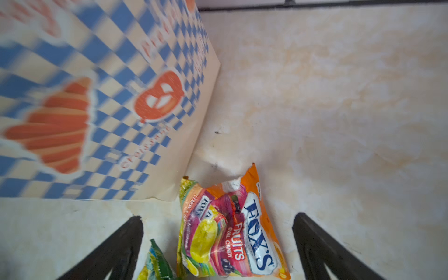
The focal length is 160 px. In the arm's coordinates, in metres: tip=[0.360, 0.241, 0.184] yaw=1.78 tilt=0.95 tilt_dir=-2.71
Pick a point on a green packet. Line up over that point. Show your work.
Green packet: at (157, 270)
Where the gripper would land: (243, 217)
Gap right in the picture ≈ -0.117 m
Gap up in the picture ≈ -0.058 m
Picture right, in the arm's axes = (cos(yaw), sin(yaw)) = (cos(1.78), sin(1.78)) = (-0.208, 0.978)
Picture up, in the arm's axes = (-sin(yaw), cos(yaw)) = (-0.978, -0.208)
Move = gap right × picture right + gap up × picture up = -0.117 × (-0.208, 0.978) + (-0.058) × (-0.978, -0.208) = (0.081, -0.102) m
Goal = tip + move = (0.360, 0.241) + (0.081, -0.102) = (0.441, 0.139) m
Length of the move = √(0.081² + (-0.102)²) = 0.130 m
Lined up already (within 0.02 m)? 0.130 ≥ 0.02, so no
